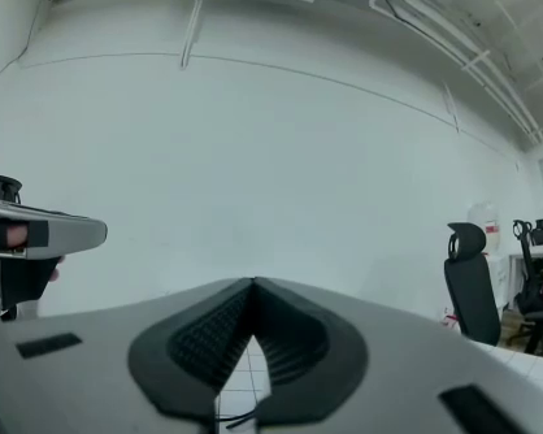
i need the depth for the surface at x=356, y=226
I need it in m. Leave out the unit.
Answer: 1.078
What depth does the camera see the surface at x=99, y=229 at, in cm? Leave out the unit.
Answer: 13.8
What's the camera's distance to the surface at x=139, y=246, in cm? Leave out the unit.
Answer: 79.8
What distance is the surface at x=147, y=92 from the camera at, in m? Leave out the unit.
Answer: 0.823
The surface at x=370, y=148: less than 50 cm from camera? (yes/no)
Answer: no
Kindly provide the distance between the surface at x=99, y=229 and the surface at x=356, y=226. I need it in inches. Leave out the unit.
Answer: 44.6
